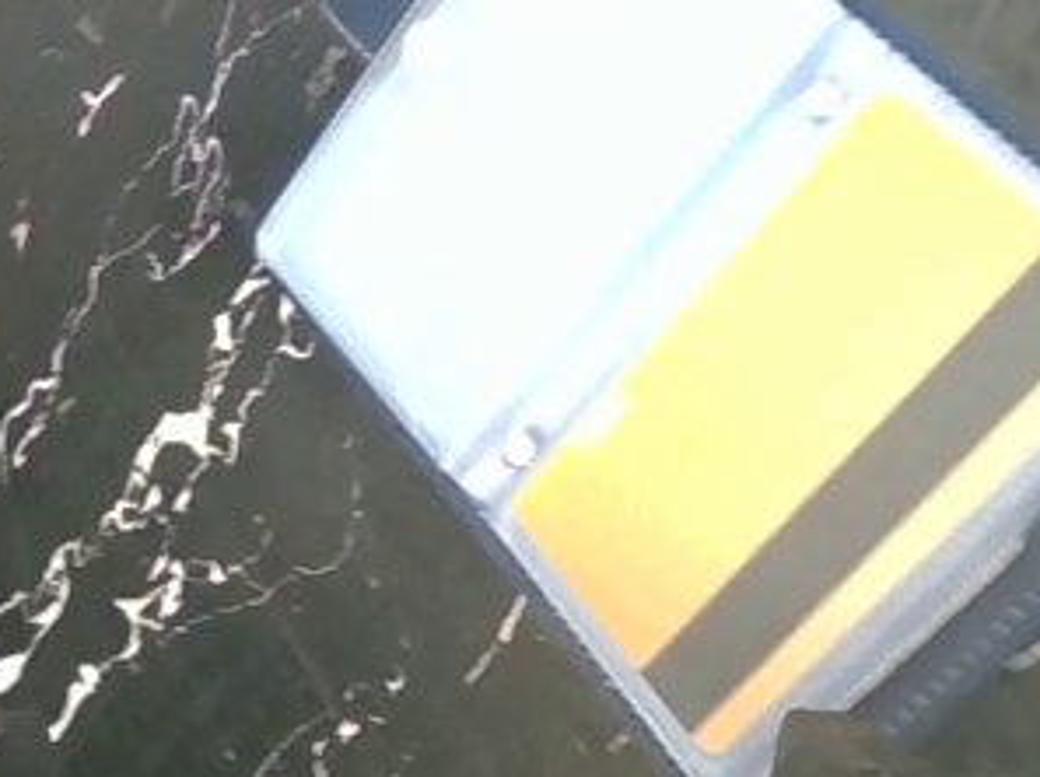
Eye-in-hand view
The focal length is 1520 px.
Would you mind estimating how wide the card holder is?
Answer: Around 0.094 m, I'd say.
The card holder is how far from the camera?
Answer: Somewhere near 0.247 m.
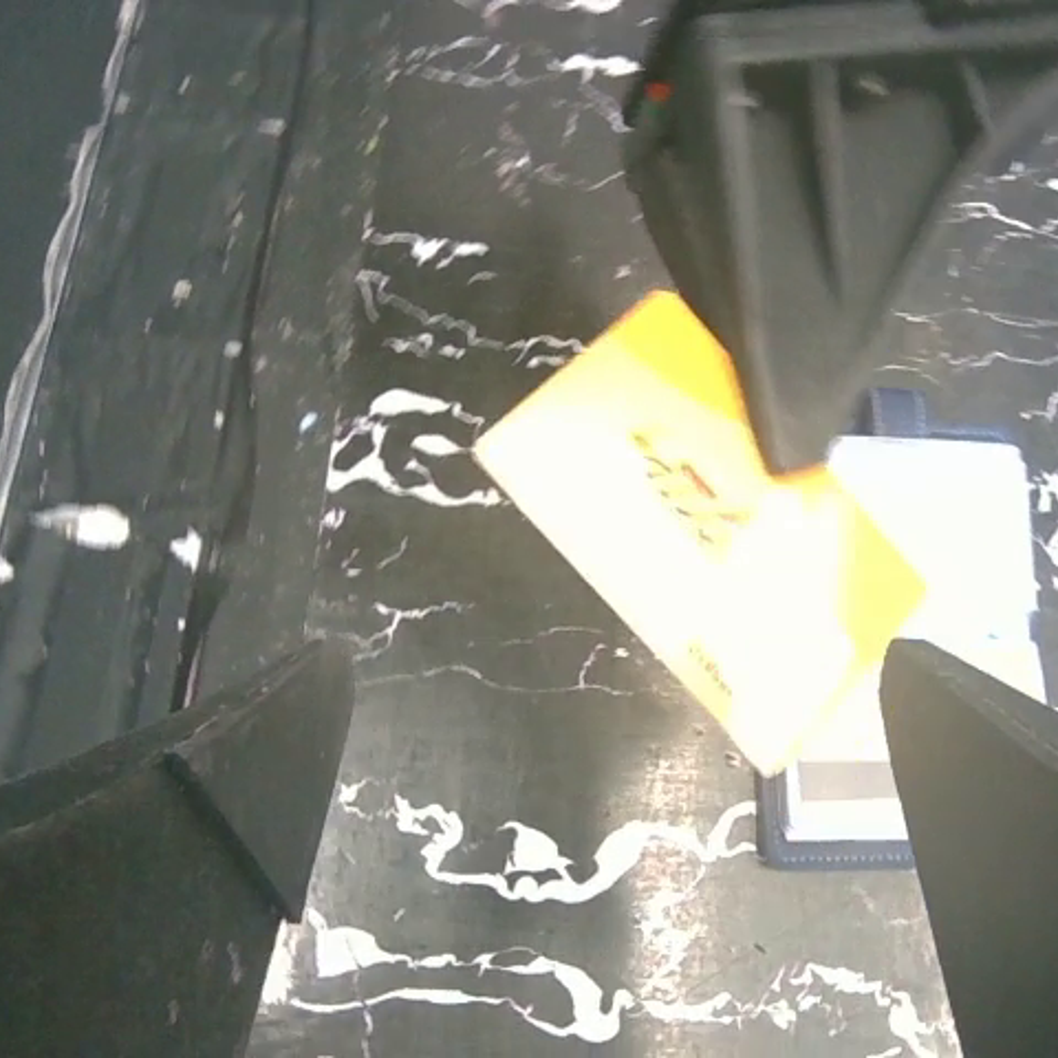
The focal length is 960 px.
The pale panel is how far from the camera?
Answer: Somewhere near 0.333 m.
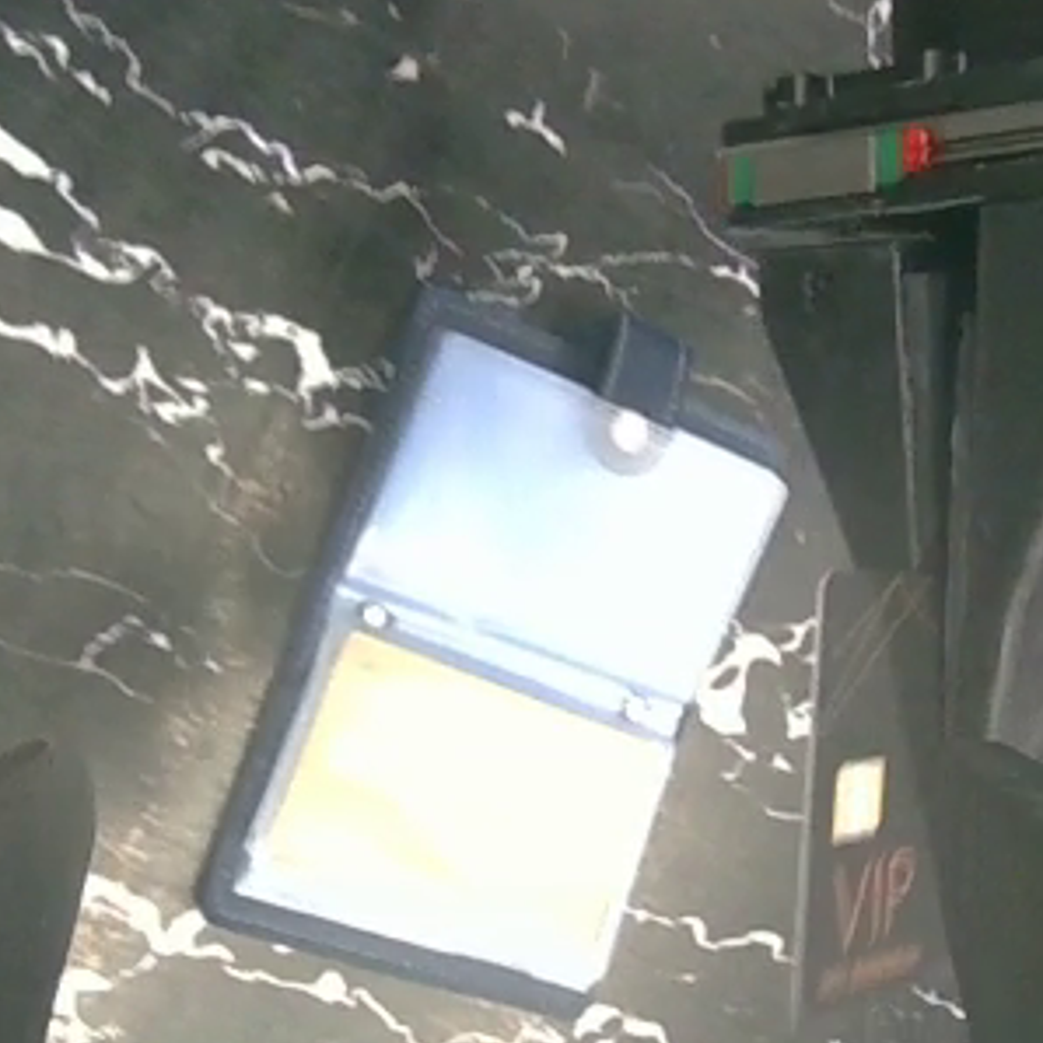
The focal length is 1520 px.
The holder is how far from the camera?
Answer: Somewhere near 0.362 m.
